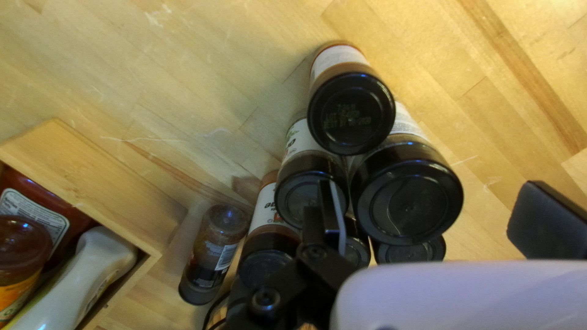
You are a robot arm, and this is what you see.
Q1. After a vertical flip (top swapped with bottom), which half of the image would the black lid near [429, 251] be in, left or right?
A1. Right

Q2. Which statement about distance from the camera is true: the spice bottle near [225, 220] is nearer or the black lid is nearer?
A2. The black lid is nearer

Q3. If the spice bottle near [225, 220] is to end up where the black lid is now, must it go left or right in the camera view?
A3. Right

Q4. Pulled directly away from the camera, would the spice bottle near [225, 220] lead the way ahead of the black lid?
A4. Yes

